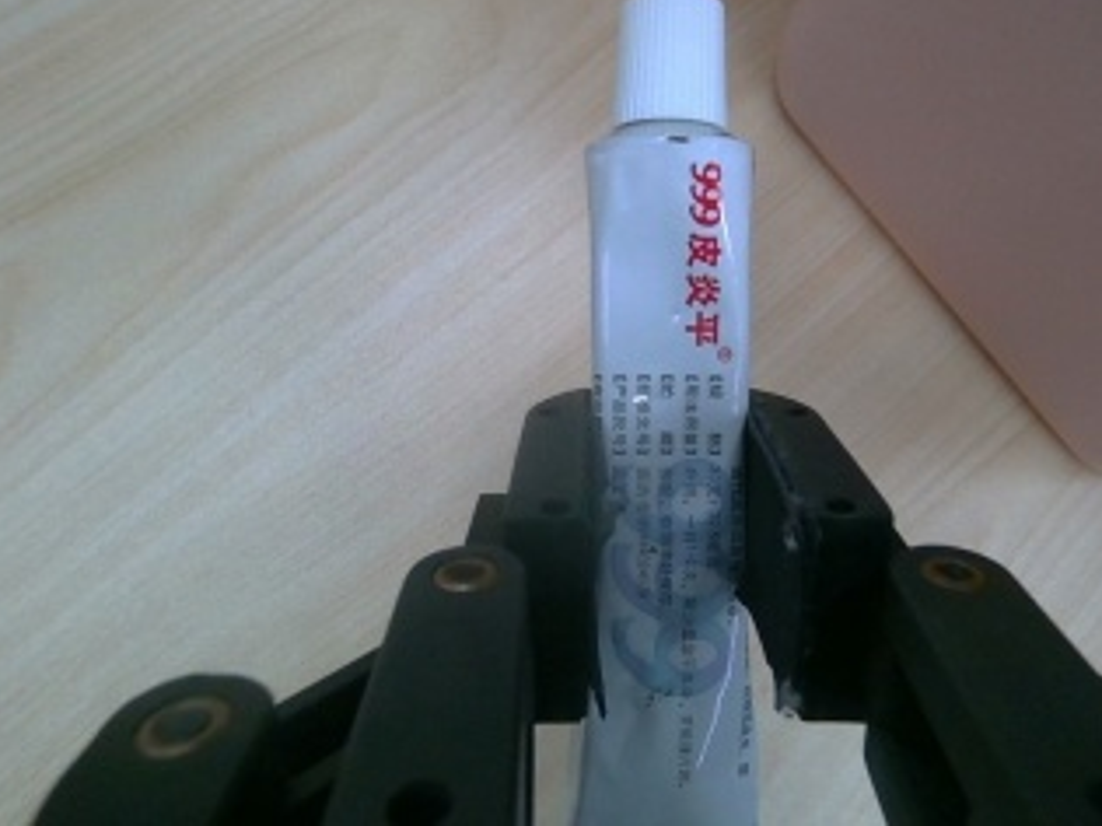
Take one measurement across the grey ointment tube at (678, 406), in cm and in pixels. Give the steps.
Real size ≈ 2.0 cm
Edges: (592, 406), (746, 406)
Apparent size = 746 - 592 = 154 px
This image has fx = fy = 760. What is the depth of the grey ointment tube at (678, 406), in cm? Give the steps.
Depth = focal length * real size / apparent size = 760 * 2.0 / 154 = 9.9 cm
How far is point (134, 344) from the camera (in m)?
0.16
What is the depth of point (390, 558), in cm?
16.0
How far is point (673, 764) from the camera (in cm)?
9.6
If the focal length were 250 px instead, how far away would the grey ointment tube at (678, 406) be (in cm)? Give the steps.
Depth = focal length * real size / apparent size = 250 * 2.0 / 154 = 3.2 cm
